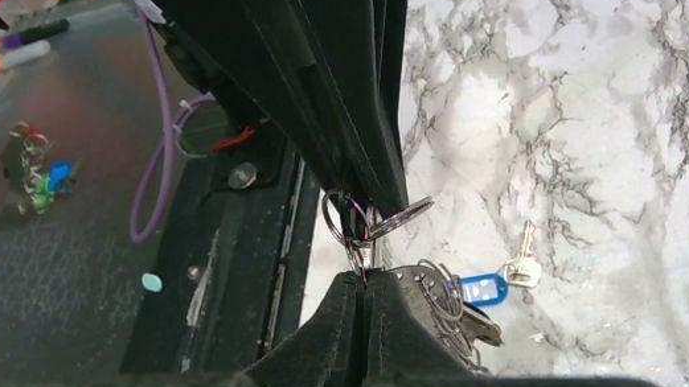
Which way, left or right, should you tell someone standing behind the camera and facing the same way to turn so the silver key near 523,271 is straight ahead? right
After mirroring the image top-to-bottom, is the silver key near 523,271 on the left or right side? right
